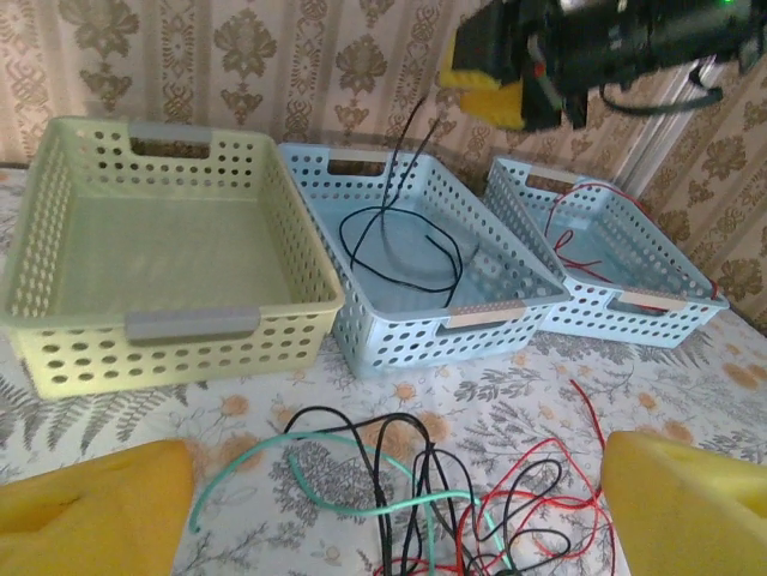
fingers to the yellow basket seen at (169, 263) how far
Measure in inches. Approximately 16.1 in.
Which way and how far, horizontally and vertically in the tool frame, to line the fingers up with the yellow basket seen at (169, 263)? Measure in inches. 8.2 in left and 3.9 in down.
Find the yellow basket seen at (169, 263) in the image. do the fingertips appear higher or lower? Lower.
